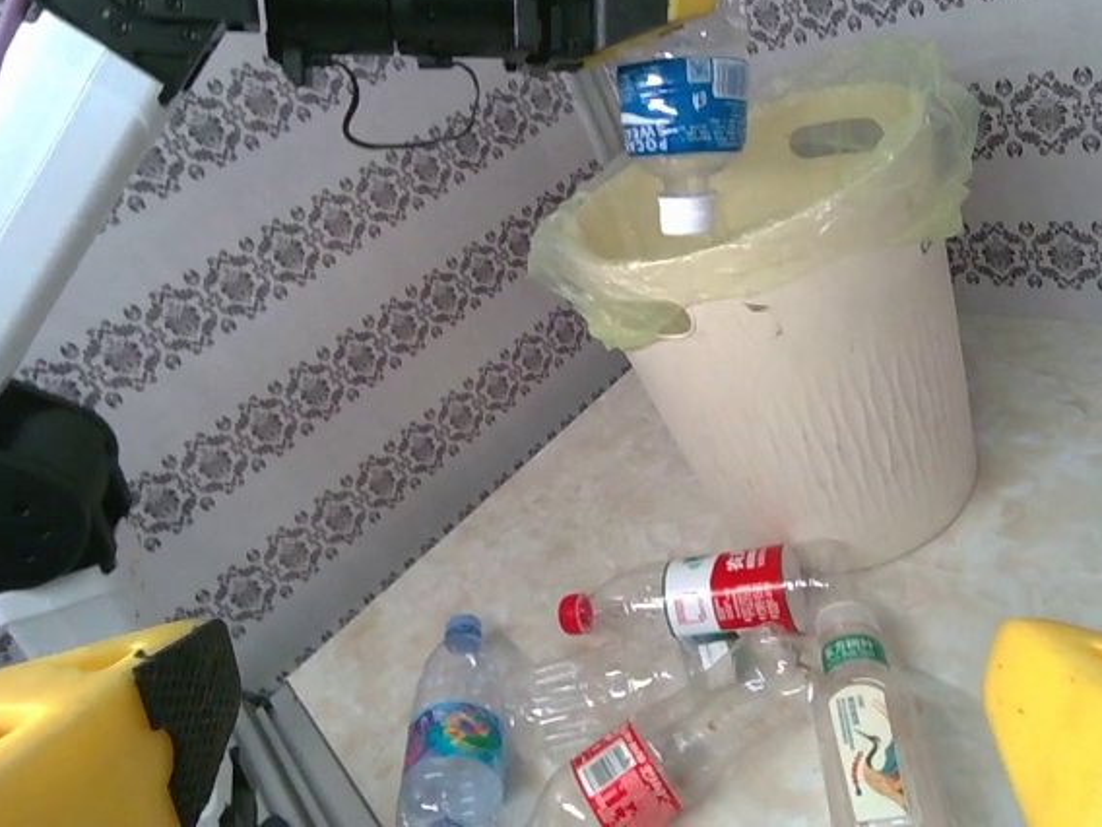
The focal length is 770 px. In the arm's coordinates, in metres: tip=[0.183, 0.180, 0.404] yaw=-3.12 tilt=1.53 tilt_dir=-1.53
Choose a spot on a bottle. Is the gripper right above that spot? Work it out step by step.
Bottle: pixel (680, 90)
Spot straight below the gripper: below the picture
Offset right in the picture ≈ 0.041 m
Offset up in the picture ≈ 0.329 m
Picture right, in the arm's axes = (cos(yaw), sin(yaw)) = (cos(-3.12), sin(-3.12)) = (-1.000, -0.022)
Picture up, in the arm's axes = (-sin(yaw), cos(yaw)) = (0.022, -1.000)
Move = offset right × picture right + offset up × picture up = 0.041 × (-1.000, -0.022) + 0.329 × (0.022, -1.000) = (-0.034, -0.330) m
Target = tip + move = (0.183, 0.180) + (-0.034, -0.330) = (0.149, -0.150) m
Distance to move = √((-0.034)² + (-0.330)²) = 0.332 m
Lined up (within 0.02 m)? 0.332 ≥ 0.02, so no
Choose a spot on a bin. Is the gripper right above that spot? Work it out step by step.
Bin: pixel (819, 420)
Spot straight below the gripper: below the picture
Offset right in the picture ≈ 0.052 m
Offset up in the picture ≈ 0.353 m
Picture right, in the arm's axes = (cos(yaw), sin(yaw)) = (cos(-3.12), sin(-3.12)) = (-1.000, -0.022)
Picture up, in the arm's axes = (-sin(yaw), cos(yaw)) = (0.022, -1.000)
Move = offset right × picture right + offset up × picture up = 0.052 × (-1.000, -0.022) + 0.353 × (0.022, -1.000) = (-0.044, -0.354) m
Target = tip + move = (0.183, 0.180) + (-0.044, -0.354) = (0.139, -0.174) m
Distance to move = √((-0.044)² + (-0.354)²) = 0.357 m
Lined up (within 0.02 m)? 0.357 ≥ 0.02, so no
